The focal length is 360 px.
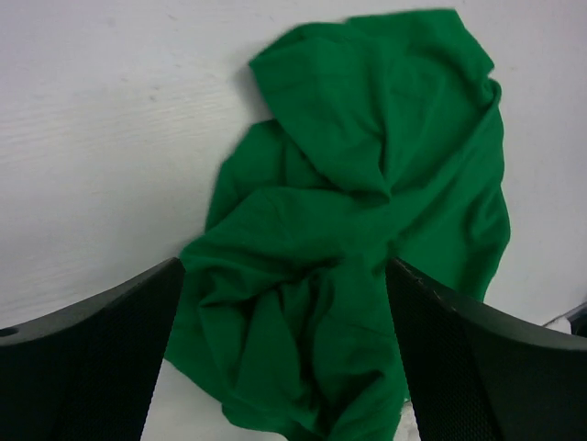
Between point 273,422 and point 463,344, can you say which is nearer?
point 463,344

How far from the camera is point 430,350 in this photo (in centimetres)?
10.5

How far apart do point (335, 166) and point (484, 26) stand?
0.723ft

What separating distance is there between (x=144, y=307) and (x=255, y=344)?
0.081m

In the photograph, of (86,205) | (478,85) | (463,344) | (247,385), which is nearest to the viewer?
(463,344)

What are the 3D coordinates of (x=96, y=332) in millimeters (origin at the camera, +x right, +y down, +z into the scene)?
(-50, 27, 87)

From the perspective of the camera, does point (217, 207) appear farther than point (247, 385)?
Yes

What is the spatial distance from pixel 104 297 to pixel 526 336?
10.6 cm

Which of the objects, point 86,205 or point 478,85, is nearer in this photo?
point 86,205

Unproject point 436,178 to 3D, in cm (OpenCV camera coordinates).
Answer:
(9.4, -3.1, 24.5)

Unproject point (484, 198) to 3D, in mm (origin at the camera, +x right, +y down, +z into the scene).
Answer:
(153, -20, 292)

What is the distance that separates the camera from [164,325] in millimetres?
132

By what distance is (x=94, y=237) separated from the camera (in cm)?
21.0

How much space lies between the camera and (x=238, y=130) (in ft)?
0.773

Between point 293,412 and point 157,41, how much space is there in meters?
0.219

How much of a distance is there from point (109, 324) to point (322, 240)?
0.454ft

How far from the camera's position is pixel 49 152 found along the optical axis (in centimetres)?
19.6

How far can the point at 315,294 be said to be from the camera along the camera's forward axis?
205 millimetres

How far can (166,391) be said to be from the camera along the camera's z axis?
0.237m

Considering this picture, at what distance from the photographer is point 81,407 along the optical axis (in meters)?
0.082

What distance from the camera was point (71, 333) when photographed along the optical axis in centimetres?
7.8

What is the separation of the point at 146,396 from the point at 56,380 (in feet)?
0.165

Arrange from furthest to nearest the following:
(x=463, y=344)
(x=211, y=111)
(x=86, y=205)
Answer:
1. (x=211, y=111)
2. (x=86, y=205)
3. (x=463, y=344)
